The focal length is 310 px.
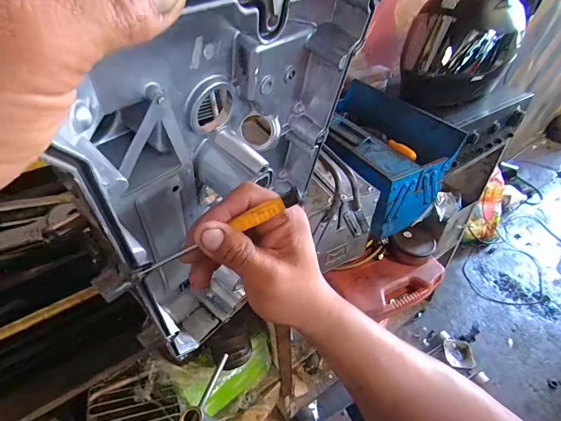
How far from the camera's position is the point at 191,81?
0.781 ft

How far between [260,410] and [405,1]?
1.19m

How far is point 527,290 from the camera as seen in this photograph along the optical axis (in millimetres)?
1578

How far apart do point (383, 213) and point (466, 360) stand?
3.096 feet

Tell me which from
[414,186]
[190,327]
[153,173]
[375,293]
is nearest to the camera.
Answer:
[153,173]

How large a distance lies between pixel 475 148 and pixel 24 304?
100.9 cm

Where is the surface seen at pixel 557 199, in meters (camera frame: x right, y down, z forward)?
(1.842, -0.071, 1.964)

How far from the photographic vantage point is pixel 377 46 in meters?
0.95

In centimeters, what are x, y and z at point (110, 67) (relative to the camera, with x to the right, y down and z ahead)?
(-9.5, -8.0, 18.8)

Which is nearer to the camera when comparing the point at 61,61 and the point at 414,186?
the point at 61,61

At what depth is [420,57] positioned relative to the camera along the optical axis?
81.5 cm

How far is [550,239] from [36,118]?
7.819 feet

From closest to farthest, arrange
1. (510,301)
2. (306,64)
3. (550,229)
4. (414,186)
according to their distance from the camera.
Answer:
1. (306,64)
2. (414,186)
3. (510,301)
4. (550,229)

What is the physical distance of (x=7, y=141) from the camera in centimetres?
8.2

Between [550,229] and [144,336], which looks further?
[550,229]

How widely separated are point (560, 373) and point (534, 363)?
10.6 cm

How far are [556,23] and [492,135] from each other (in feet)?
5.79

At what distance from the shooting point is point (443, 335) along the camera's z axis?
132.0 centimetres

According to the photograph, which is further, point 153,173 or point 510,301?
point 510,301

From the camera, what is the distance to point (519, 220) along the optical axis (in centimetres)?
190.7

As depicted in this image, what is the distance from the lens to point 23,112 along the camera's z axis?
81 millimetres

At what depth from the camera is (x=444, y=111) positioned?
31.36 inches

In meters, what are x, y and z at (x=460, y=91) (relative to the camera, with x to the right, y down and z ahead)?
(0.444, -0.291, 0.753)
